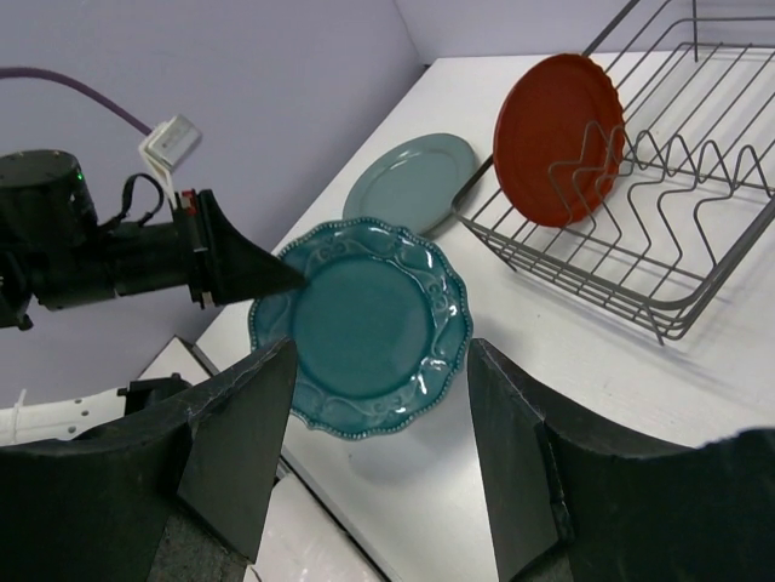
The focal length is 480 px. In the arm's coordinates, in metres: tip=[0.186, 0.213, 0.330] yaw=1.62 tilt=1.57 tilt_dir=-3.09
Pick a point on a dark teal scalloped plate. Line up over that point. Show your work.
Dark teal scalloped plate: pixel (363, 318)
Going straight down, the gripper lands at: (600, 546)
Offset right in the picture ≈ -0.144 m
Offset up in the picture ≈ 0.186 m
Picture right, in the arm's axes = (cos(yaw), sin(yaw)) = (cos(1.62), sin(1.62)) = (-0.049, 0.999)
Picture up, in the arm's axes = (-sin(yaw), cos(yaw)) = (-0.999, -0.049)
Move = offset right × picture right + offset up × picture up = -0.144 × (-0.049, 0.999) + 0.186 × (-0.999, -0.049) = (-0.179, -0.153) m
Target = tip + move = (0.186, 0.213) + (-0.179, -0.153) = (0.007, 0.060) m
Length of the move = √((-0.179)² + (-0.153)²) = 0.235 m
Already lined up (within 0.02 m)? 0.235 ≥ 0.02, so no
